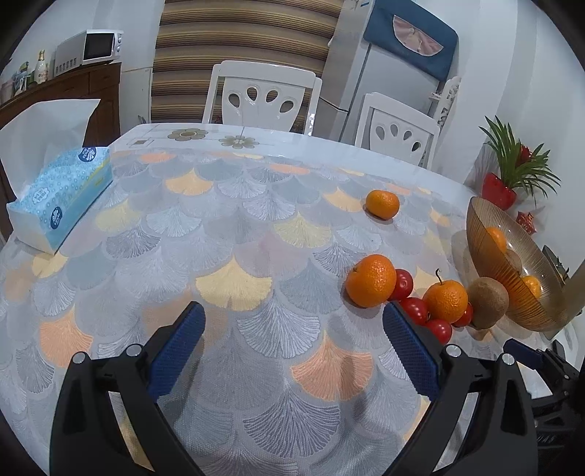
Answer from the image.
Report the depth value at the surface at (310, 48).
1: 0.740 meters 2: 0.462 meters 3: 1.186 meters
Answer: 3
Find the distance between the surface at (229, 212) and the surface at (180, 171).
1: 0.047 meters 2: 0.102 meters 3: 0.221 meters 4: 0.021 meters
Answer: 2
I'd like the distance from the camera to the surface at (229, 212).
1: 0.443 meters 2: 0.221 meters 3: 0.110 meters
Answer: 2
